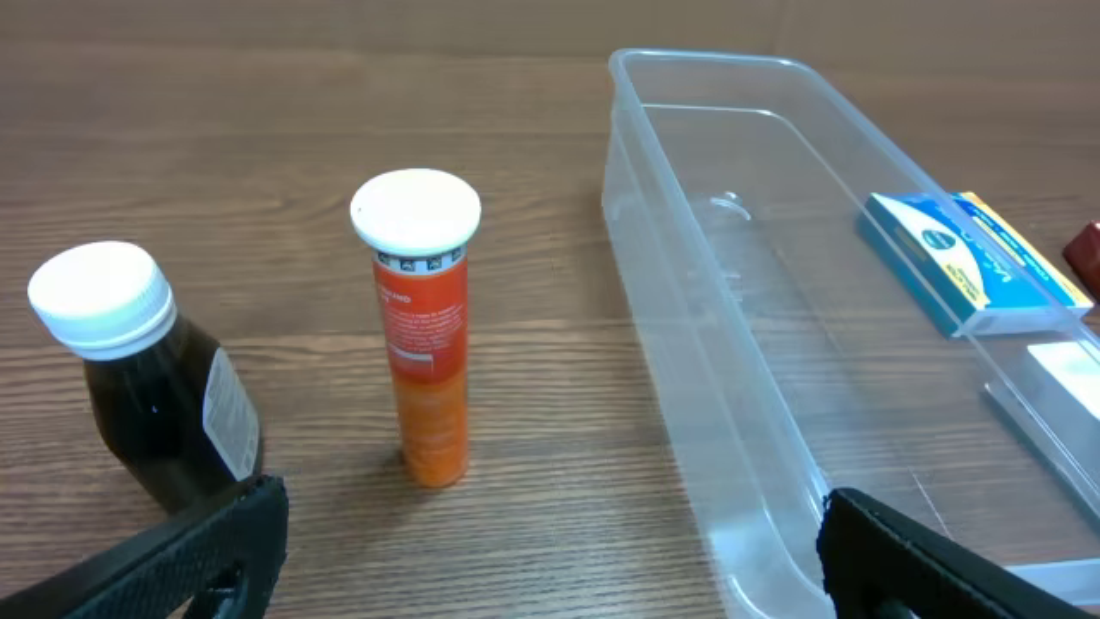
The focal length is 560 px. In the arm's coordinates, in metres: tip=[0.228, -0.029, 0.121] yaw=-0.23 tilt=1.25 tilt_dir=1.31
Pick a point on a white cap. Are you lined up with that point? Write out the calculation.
White cap: pixel (97, 289)
Spot straight below the gripper: below the image
Gap right in the image ≈ -0.120 m
Gap up in the image ≈ 0.065 m
Image right, in the arm's axes = (cos(yaw), sin(yaw)) = (cos(-0.23), sin(-0.23)) = (0.974, -0.228)
Image up, in the arm's axes = (-sin(yaw), cos(yaw)) = (0.228, 0.974)
Move = gap right * image right + gap up * image up = -0.120 * (0.974, -0.228) + 0.065 * (0.228, 0.974) = (-0.102, 0.091) m
Goal = tip + move = (0.228, -0.029) + (-0.102, 0.091) = (0.126, 0.062) m
Distance to move = sqrt((-0.102)^2 + 0.091^2) = 0.137 m
Lined up (within 0.02 m)? 0.137 >= 0.02, so no
